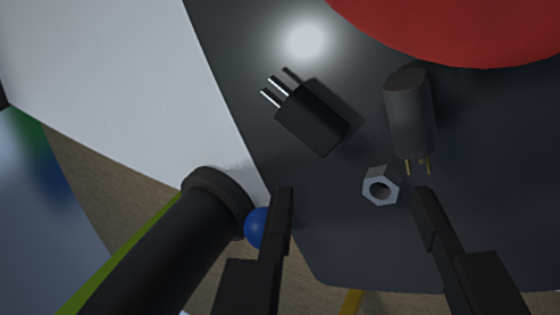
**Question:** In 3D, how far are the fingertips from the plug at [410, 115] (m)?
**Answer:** 0.055

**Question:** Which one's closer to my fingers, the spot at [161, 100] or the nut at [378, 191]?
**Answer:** nut at [378, 191]

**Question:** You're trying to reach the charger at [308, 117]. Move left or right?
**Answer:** left

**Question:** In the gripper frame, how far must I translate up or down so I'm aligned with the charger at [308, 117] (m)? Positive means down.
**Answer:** -0.029

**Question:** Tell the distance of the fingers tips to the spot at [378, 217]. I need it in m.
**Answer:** 0.095

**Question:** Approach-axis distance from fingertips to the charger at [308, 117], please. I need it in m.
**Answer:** 0.049

